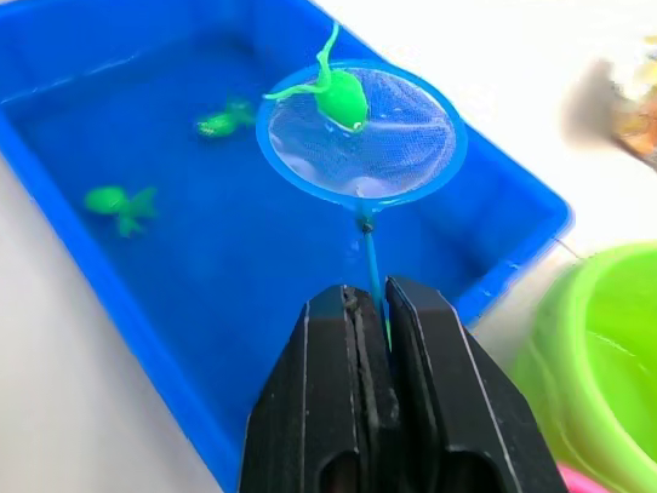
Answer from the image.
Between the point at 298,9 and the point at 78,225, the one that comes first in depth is the point at 78,225.
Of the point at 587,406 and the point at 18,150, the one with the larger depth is the point at 18,150.
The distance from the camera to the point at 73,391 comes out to 237 mm.
